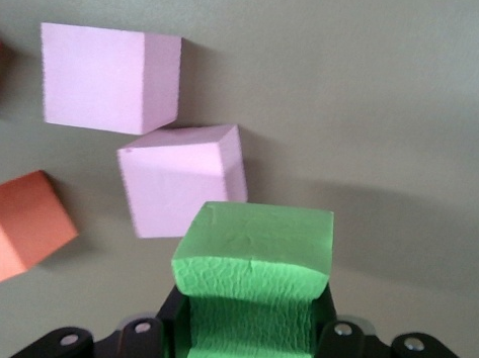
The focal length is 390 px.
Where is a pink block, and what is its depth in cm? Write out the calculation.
Position in the image: (110, 79)
Endpoints: (45, 73), (179, 87)
Apparent size = √((179 − 45)² + (87 − 73)²) = 135 px
Real size ≈ 8.2 cm
Distance from the camera = focal length × real size ÷ apparent size = 390 × 8.2 ÷ 135 = 23.7 cm
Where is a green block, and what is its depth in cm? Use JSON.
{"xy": [250, 264], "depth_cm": 13.7}
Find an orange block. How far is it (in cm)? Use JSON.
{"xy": [12, 224], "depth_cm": 27.4}
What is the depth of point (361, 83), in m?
0.270
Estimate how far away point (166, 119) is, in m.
0.271
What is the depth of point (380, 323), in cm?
31.8
